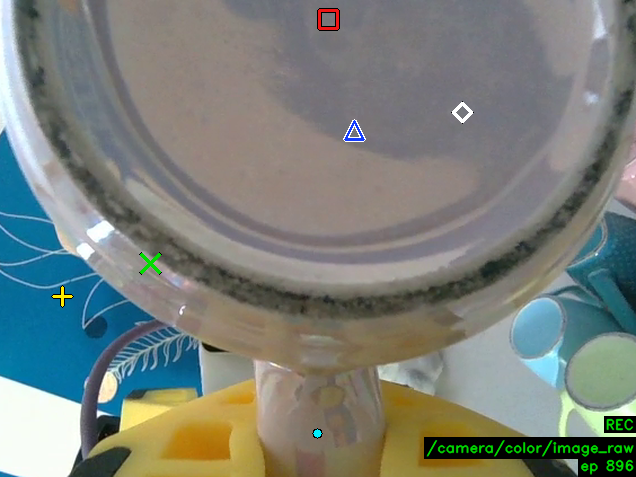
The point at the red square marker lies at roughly 6.2cm from the camera.
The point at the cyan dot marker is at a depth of 6.2cm.
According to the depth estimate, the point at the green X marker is 5.3cm from the camera.
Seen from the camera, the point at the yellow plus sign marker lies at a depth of 69.1cm.
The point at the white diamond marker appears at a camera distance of 6.3cm.
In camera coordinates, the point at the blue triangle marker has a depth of 6.0cm.
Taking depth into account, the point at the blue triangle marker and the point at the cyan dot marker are 4.2cm apart.
